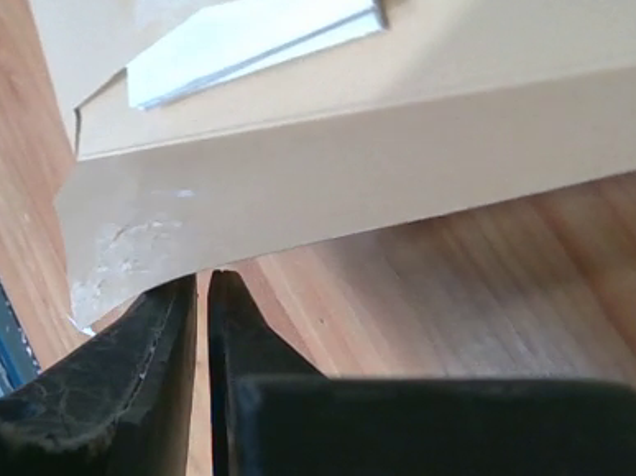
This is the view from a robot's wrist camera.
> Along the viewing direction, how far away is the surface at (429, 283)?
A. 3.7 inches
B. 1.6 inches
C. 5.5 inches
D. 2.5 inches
C.
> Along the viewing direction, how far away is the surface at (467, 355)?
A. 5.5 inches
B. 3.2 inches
A.
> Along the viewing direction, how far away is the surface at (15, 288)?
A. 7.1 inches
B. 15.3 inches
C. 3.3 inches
B.
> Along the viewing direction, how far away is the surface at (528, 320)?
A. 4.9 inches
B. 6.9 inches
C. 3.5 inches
A.
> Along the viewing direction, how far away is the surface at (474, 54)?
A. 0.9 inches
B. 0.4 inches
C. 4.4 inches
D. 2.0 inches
C.
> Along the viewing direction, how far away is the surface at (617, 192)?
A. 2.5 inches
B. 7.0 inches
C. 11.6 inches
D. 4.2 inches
D.
